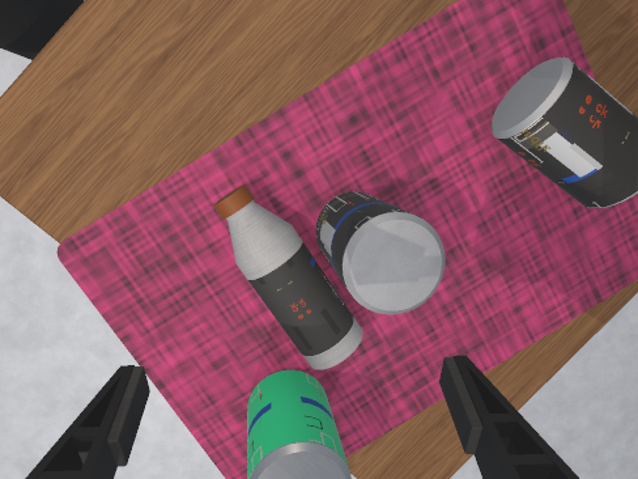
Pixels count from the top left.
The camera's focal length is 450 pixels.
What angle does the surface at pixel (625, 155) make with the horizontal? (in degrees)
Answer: 6 degrees.
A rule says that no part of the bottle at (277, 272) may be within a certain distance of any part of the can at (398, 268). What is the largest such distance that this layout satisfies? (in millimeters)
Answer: 8 mm.
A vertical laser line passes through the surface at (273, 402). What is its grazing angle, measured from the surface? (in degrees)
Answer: 0 degrees.
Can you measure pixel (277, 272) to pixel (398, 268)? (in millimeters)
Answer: 100 mm.
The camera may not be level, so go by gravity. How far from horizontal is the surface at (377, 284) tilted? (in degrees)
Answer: 0 degrees.
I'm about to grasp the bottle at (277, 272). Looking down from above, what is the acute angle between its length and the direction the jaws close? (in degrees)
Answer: 58 degrees.
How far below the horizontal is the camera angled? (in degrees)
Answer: 75 degrees.
